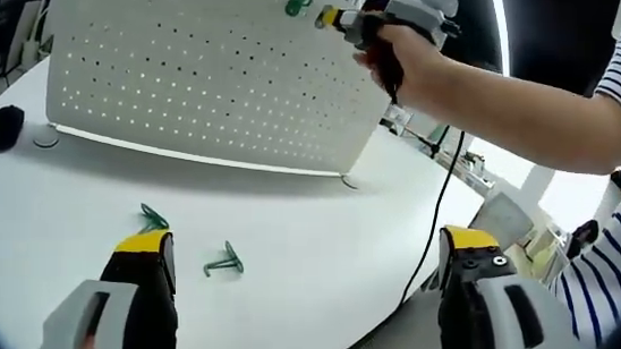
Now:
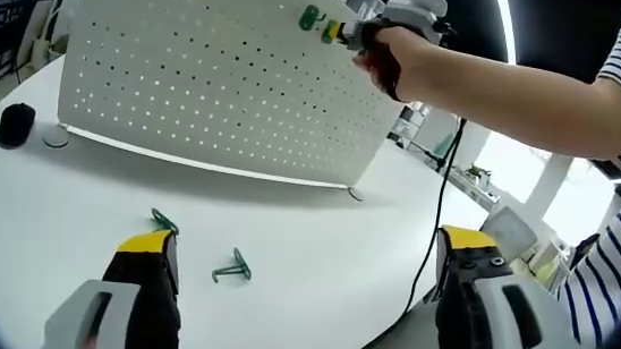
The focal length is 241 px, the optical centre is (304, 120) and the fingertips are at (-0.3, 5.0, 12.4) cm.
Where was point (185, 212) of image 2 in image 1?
[176, 206]
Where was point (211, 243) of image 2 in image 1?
[202, 236]
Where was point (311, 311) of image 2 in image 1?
[306, 303]
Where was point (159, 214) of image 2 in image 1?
[148, 209]
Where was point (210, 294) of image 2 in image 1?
[202, 288]
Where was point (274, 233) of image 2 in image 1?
[267, 225]
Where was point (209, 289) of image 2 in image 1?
[201, 284]
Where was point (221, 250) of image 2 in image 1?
[212, 244]
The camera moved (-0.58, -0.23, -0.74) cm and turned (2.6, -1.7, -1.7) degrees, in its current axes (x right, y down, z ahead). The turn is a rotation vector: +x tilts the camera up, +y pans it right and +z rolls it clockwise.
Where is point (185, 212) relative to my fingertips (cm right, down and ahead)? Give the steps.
In image 1: (176, 206)
Lens distortion: too large to triangulate
Depth by eye ≈ 28.6 cm
Right of the camera ≈ -16.4 cm
Down from the camera ≈ 12.7 cm
From the fingertips = (right, down, depth) - fingertips = (-16.4, 12.7, 28.6) - (-0.3, 5.0, 12.4) = (-16.1, 7.7, 16.2) cm
Between the fingers? no
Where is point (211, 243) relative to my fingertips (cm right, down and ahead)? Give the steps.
In image 1: (202, 236)
Lens distortion: too large to triangulate
Depth by eye ≈ 26.2 cm
Right of the camera ≈ -11.9 cm
Down from the camera ≈ 15.6 cm
From the fingertips = (right, down, depth) - fingertips = (-11.9, 15.6, 26.2) - (-0.3, 5.0, 12.4) = (-11.6, 10.6, 13.8) cm
Between the fingers? no
